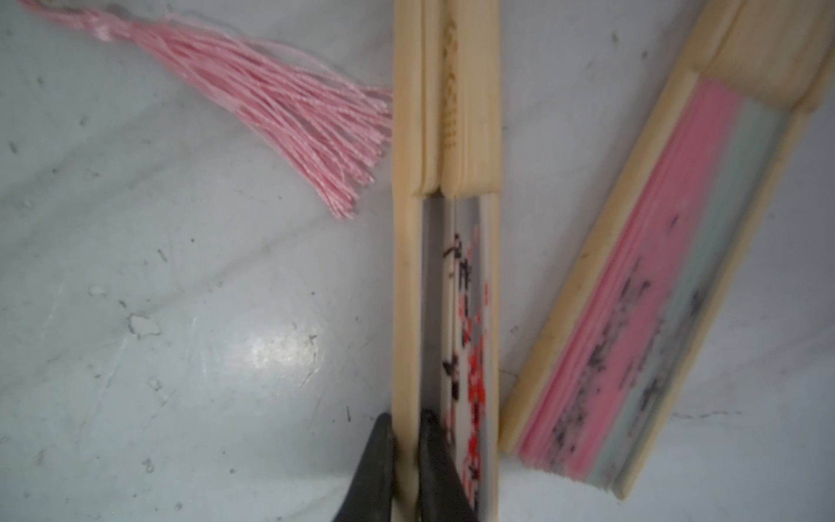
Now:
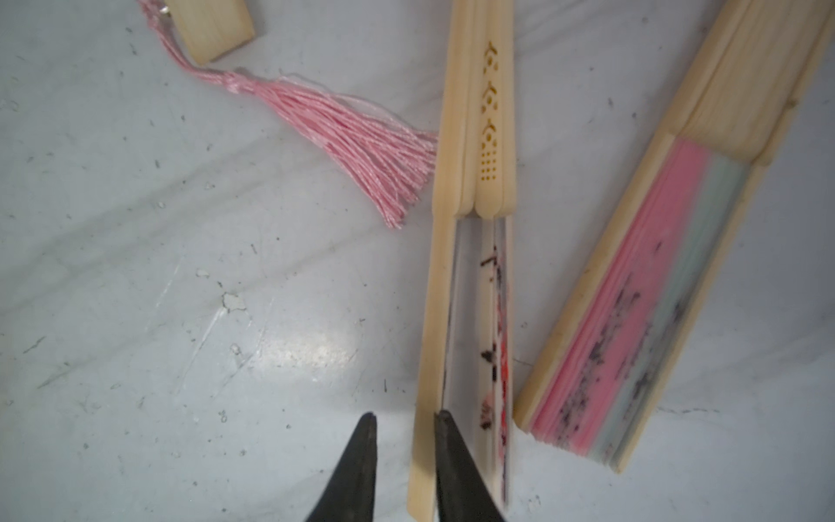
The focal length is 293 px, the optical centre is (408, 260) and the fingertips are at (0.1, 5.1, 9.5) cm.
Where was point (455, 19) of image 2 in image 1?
out of view
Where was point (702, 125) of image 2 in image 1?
[733, 59]
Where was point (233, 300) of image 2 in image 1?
[143, 323]
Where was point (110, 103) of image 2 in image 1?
out of view
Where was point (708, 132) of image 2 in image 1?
[740, 69]
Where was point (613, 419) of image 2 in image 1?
[616, 436]
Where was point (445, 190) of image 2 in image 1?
[402, 162]
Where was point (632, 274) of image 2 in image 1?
[641, 257]
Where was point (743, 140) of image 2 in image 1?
[783, 78]
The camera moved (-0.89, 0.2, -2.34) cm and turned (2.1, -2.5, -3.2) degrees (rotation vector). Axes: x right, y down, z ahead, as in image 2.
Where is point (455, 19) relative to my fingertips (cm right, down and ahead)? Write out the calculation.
In image 1: out of view, so can't triangulate
Estimated depth ≈ 8.9 cm
Right of the camera ≈ 1.5 cm
Down from the camera ≈ -6.9 cm
Offset = (right, down, depth) − fingertips = (1.5, -6.9, 8.9) − (0.1, 5.1, 9.5) = (1.4, -12.0, -0.6) cm
Would the fingertips close on that exact spot? no
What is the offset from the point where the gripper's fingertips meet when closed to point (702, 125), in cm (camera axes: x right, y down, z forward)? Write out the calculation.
In image 1: (733, 59)
Lens distortion: small
Corrected for the turn = (733, 59) rotated by (-2.1, 2.5, 3.2) degrees = (766, 84)
Disparity in x = 766 − 702 = 64 px
Pixels from centre = 766 − 408 = 358 px
Depth = (focal length × move right − pixels from centre × move ahead) / disparity = (293 × (-0.89) − 358 × (-2.34)) / 64 = (-260.77 − (-837.72)) / 64 = 576.95 / 64 = 9.0 cm
Right of the camera ≈ 9.1 cm
Down from the camera ≈ -3.9 cm
Offset = (right, down, depth) − fingertips = (9.1, -3.9, 9.0) − (0.1, 5.1, 9.5) = (9.0, -9.0, -0.5) cm
Would the fingertips close on that exact spot? no
